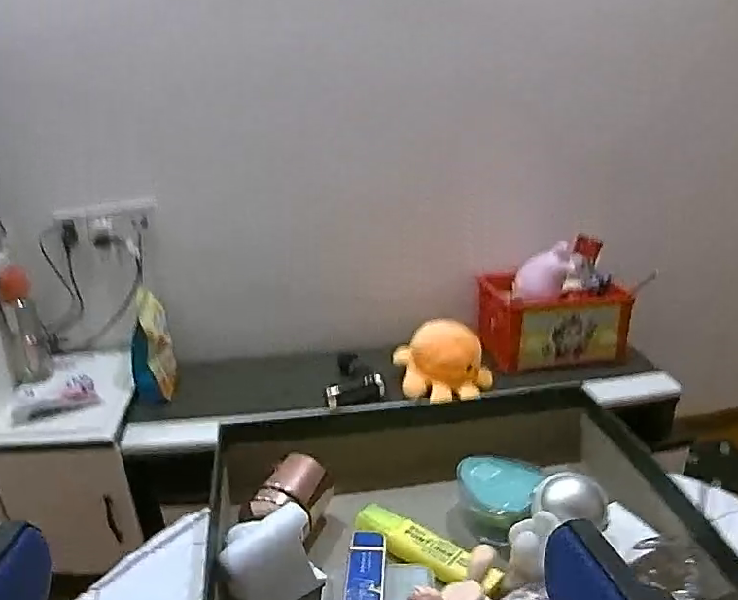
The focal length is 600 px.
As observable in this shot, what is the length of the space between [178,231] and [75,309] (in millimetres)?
311

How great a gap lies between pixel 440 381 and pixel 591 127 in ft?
2.456

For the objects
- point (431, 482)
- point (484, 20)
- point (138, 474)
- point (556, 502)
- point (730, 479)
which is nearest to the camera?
point (556, 502)

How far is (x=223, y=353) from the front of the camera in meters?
1.393

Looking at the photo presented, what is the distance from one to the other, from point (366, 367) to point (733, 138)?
4.084 feet

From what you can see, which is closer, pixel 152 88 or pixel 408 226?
pixel 152 88

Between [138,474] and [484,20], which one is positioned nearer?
[138,474]

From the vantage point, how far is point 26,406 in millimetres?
1028

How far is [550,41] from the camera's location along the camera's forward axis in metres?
1.294

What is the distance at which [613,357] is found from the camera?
131.5 cm

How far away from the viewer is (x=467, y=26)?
125.5cm

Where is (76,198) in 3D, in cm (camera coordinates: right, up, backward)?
(-65.0, 24.0, -122.4)

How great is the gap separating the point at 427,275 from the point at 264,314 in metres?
0.393

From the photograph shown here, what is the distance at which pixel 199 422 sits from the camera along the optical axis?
3.631 feet

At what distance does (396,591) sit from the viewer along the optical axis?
28.1cm

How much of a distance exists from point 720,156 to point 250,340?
1382 millimetres

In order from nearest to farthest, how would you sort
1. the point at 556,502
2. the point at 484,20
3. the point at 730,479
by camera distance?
the point at 556,502, the point at 484,20, the point at 730,479

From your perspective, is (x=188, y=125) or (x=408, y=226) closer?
(x=188, y=125)

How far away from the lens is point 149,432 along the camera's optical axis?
3.521ft

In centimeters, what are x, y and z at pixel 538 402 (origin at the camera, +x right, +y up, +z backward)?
(13.0, -7.5, -43.9)

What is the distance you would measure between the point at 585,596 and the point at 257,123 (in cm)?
126.7

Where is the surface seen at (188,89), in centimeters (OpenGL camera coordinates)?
(-37.7, 46.1, -119.9)

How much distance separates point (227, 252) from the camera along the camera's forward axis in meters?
1.323
